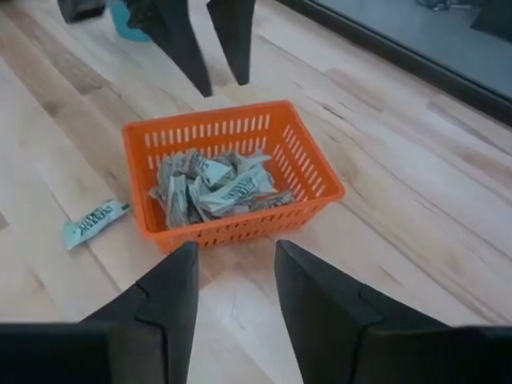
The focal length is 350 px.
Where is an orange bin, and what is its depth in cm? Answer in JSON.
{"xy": [264, 127], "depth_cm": 32.9}
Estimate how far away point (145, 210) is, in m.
0.258
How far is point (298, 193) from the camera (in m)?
0.309
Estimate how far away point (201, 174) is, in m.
0.272
